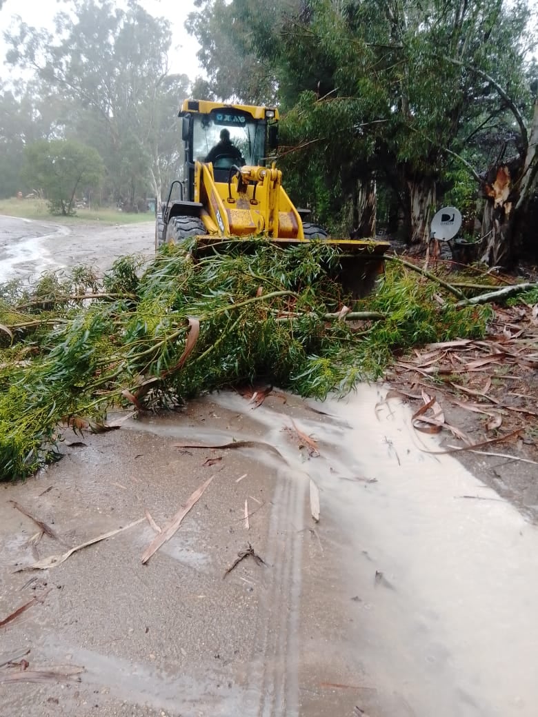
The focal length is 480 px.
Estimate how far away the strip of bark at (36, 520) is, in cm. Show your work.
Opposite edges: (11, 499), (57, 540)
True span ≈ 33.4 cm
Apparent span = √((57 - 11)² + (540 - 499)²) = 62 px
Depth = focal length · true span / apparent span = 480 · 33.4 / 62 = 258.6 cm
